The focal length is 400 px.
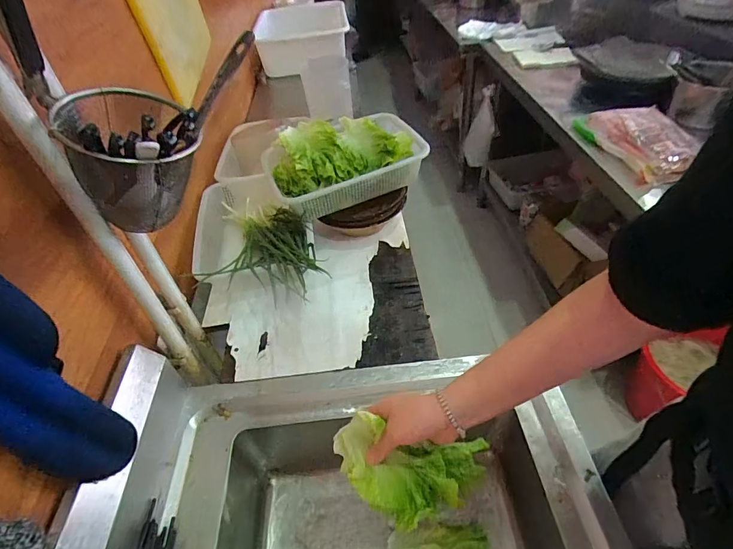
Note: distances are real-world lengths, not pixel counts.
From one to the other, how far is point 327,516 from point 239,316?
361 mm

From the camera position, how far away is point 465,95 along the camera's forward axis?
1613mm

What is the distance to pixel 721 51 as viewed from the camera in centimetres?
102.9

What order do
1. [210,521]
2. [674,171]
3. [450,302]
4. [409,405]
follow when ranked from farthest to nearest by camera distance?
[450,302], [674,171], [210,521], [409,405]

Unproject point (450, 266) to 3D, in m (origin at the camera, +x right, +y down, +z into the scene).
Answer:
(0.366, -0.035, 1.760)

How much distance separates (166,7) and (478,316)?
146.9cm

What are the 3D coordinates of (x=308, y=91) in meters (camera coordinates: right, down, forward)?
(-0.146, -0.458, 1.007)

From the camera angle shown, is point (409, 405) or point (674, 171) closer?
point (409, 405)

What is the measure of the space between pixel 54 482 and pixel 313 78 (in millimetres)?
902

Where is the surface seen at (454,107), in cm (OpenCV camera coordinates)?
(45.7, -86.3, 208.0)

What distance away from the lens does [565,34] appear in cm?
144.3

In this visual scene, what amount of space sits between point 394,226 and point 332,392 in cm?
37.5

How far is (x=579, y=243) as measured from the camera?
1333mm

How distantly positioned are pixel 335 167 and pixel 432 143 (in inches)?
61.92

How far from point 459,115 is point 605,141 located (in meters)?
1.223

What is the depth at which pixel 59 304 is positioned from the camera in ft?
1.530

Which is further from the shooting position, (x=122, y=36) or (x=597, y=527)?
(x=122, y=36)

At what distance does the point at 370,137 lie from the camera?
774 millimetres

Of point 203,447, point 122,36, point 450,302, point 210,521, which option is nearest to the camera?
point 210,521

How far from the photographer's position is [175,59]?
2.697ft

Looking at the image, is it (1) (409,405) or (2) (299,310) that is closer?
(1) (409,405)

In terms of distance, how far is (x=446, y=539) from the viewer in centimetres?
59.8

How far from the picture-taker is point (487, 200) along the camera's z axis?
180.8cm
